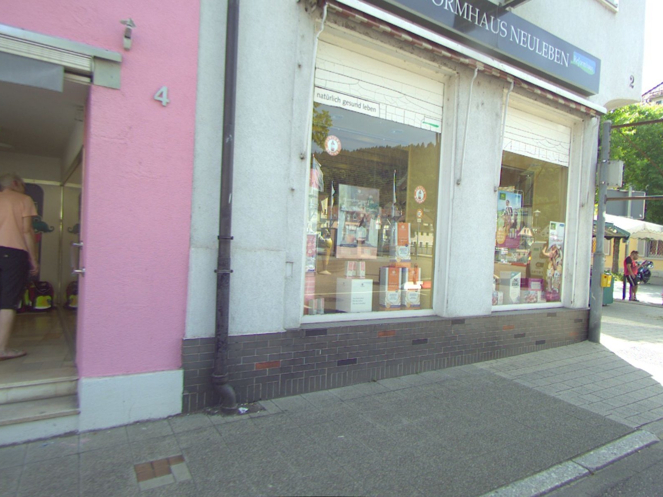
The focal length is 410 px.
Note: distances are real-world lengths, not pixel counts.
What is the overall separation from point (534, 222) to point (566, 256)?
0.75 meters

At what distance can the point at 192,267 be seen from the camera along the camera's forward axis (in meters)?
3.38

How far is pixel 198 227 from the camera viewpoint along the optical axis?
3.45 meters

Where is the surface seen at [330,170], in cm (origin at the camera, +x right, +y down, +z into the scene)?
(-2, -238, 1306)

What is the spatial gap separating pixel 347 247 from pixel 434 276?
117 cm

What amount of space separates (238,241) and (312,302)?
121cm

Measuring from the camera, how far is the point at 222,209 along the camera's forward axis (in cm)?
352

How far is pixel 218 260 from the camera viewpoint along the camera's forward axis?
3.37 m

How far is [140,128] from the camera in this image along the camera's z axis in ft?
10.4

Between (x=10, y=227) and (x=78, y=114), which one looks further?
(x=10, y=227)

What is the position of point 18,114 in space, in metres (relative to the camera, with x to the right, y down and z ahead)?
(-3.07, -1.26, 3.94)

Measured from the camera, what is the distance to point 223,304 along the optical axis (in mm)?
3510

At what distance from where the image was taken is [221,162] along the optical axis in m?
3.39

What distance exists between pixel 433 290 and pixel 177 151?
3.33 metres

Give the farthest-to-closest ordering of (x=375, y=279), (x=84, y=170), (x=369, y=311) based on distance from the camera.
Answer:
(x=375, y=279) → (x=369, y=311) → (x=84, y=170)

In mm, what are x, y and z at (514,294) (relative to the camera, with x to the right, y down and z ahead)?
(2845, 695, 6405)

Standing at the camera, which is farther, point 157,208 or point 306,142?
point 306,142

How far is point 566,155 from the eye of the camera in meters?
6.66

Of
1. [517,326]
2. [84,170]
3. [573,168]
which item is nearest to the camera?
[84,170]

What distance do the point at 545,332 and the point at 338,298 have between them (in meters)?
3.43

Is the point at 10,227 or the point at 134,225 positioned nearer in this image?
the point at 134,225

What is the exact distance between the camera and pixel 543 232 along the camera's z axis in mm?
6893

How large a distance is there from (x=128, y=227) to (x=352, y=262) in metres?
2.51
